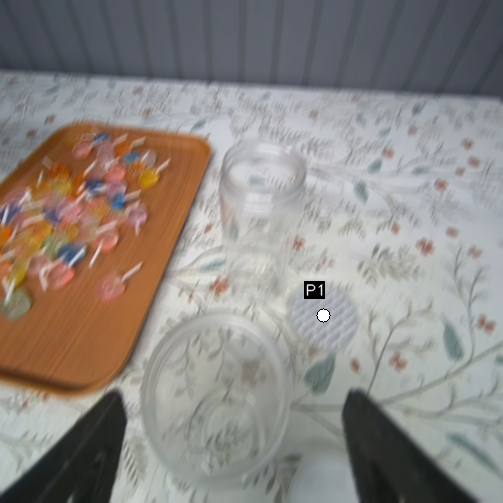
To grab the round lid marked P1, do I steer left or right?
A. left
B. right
B
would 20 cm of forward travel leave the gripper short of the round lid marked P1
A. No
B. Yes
A
